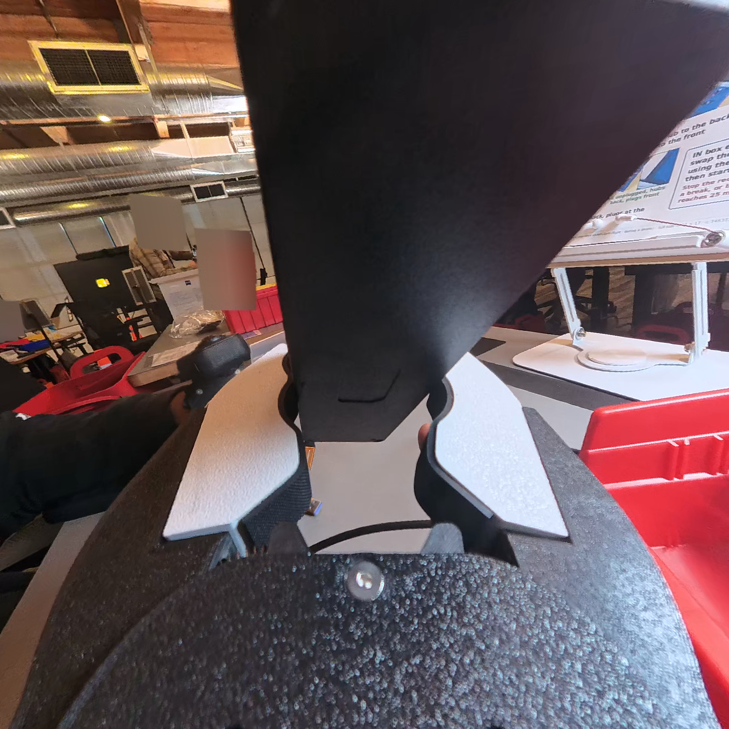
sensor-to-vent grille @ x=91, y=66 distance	252.3 centimeters
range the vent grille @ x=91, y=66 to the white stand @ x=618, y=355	410.5 centimeters
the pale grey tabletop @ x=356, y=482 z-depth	31.9 centimeters
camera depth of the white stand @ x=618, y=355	42.1 centimeters
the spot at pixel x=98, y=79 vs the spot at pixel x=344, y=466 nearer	The spot at pixel x=344, y=466
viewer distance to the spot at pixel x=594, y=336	50.2 centimeters
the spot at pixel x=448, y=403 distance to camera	9.2 centimeters
